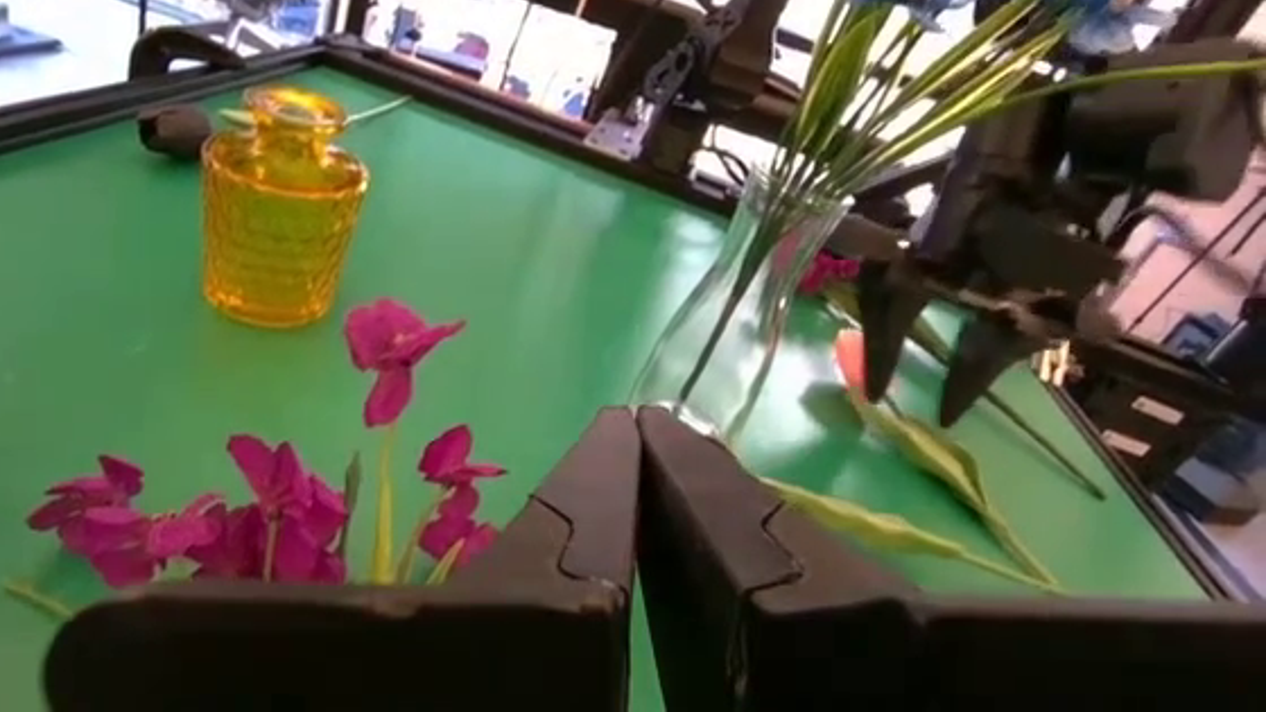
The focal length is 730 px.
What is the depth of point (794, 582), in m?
0.06
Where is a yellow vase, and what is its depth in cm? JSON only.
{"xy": [283, 188], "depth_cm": 32.4}
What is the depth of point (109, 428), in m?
0.27
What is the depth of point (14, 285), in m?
0.32
